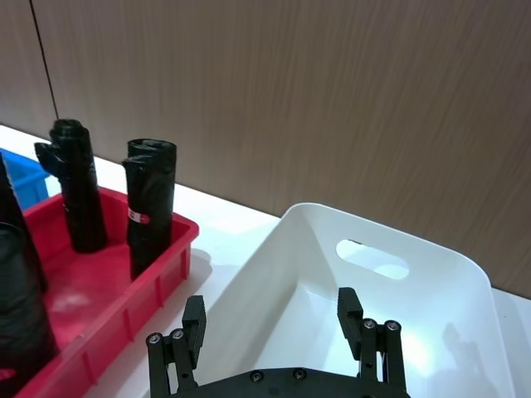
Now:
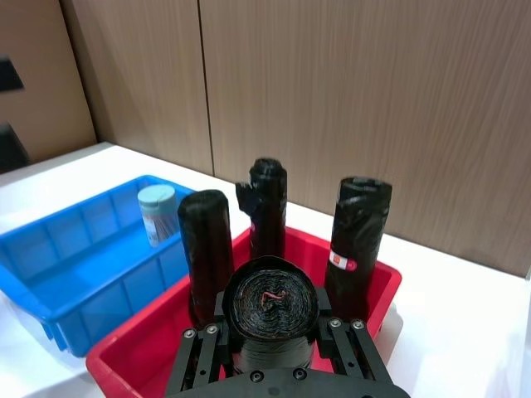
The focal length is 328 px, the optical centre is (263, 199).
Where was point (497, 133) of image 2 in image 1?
[294, 107]
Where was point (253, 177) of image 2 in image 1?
[54, 139]
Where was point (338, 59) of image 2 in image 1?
[164, 28]
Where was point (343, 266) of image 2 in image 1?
[138, 220]
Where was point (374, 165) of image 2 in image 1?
[206, 133]
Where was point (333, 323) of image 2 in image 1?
on the gripper
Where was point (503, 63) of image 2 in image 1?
[291, 45]
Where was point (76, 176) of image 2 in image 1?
out of view
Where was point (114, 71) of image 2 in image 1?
out of view
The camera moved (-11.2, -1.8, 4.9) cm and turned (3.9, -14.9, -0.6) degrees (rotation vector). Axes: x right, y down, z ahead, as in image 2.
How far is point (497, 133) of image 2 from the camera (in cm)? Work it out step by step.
In image 1: (294, 107)
Lens distortion: small
With the camera's turn undone = (294, 107) rotated by (-3.9, 14.9, 0.6) degrees = (384, 127)
Parallax in x = 384 - 497 = -113 px
Pixels from centre = 384 - 263 = 121 px
Depth = (focal length * move right - pixels from centre * move ahead) / parallax = (328 * (-11.2) - 121 * 4.9) / (-113) = (-3673.6 - 592.9) / (-113) = -4266.5 / (-113) = 37.8 cm
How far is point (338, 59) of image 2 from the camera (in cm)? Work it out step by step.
In image 1: (164, 28)
Lens distortion: small
With the camera's turn undone = (164, 28) rotated by (-3.9, 14.9, 0.6) degrees = (255, 61)
Parallax in x = 255 - 338 = -83 px
Pixels from centre = 255 - 263 = -8 px
Depth = (focal length * move right - pixels from centre * move ahead) / parallax = (328 * (-11.2) - (-8) * 4.9) / (-83) = (-3673.6 - (-39.2)) / (-83) = -3634.4 / (-83) = 43.8 cm
